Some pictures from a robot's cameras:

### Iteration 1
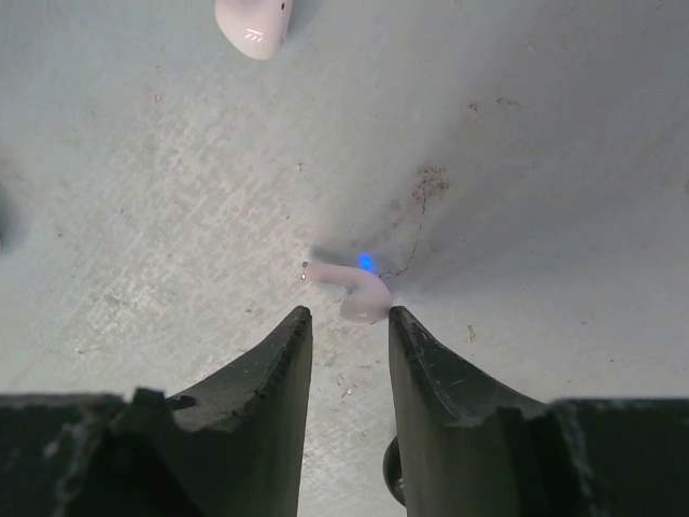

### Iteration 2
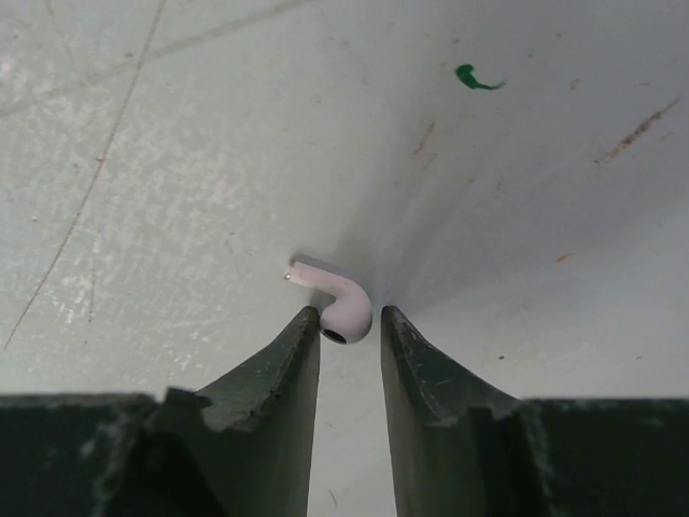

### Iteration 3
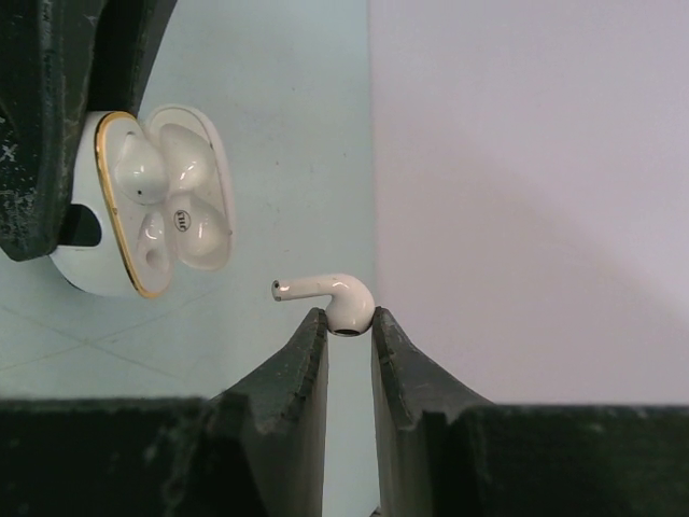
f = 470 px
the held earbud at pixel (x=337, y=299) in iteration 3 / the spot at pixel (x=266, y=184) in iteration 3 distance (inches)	16.4
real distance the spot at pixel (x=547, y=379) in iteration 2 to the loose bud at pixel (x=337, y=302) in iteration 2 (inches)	3.4
